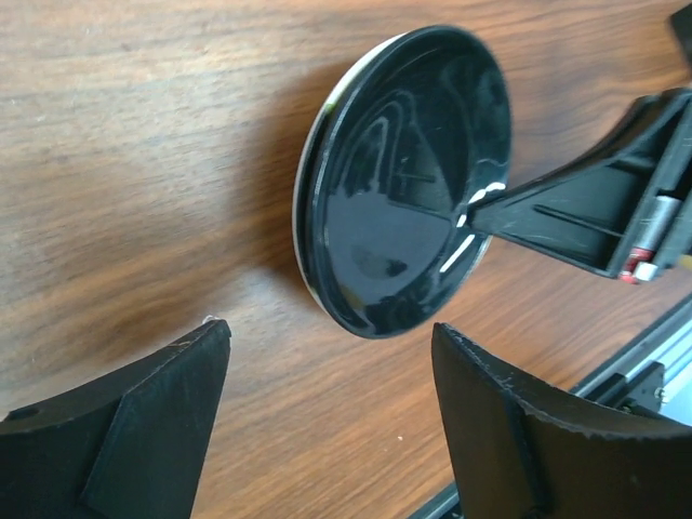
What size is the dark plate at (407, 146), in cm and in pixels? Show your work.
Physical size ~ 14.5 cm
Edges: (353, 332), (448, 27)
Size in the image = sqrt((448 - 353)**2 + (332 - 27)**2) = 319 px
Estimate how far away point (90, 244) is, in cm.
16.2
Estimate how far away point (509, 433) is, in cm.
8.0
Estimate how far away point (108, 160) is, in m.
0.16
